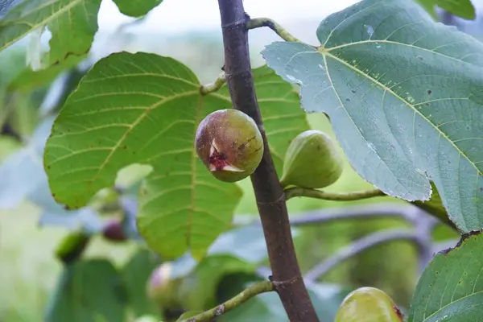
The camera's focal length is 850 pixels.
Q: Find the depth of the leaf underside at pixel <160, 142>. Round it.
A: 61 cm
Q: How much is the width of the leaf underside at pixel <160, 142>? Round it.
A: 16 cm
